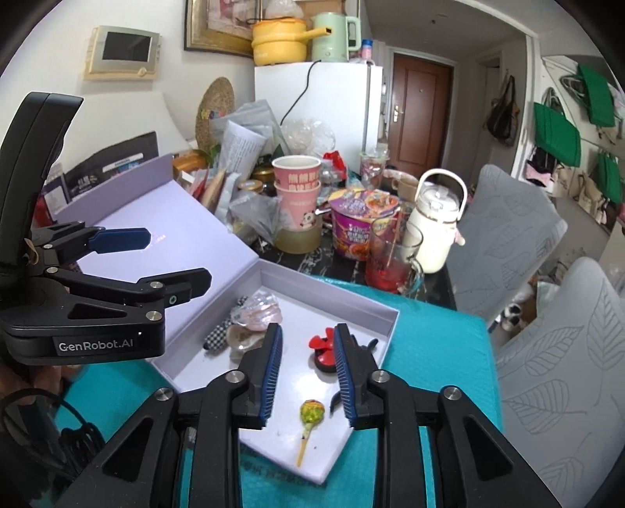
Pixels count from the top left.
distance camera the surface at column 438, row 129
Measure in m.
I'd estimate 2.819 m.
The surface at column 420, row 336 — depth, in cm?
About 31.1 cm.
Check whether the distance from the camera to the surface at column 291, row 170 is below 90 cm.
Yes
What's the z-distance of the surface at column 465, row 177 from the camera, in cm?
It's 239.7 cm away.
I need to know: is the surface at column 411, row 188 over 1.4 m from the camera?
No
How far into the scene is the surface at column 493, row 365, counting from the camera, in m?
Maybe 0.249 m.
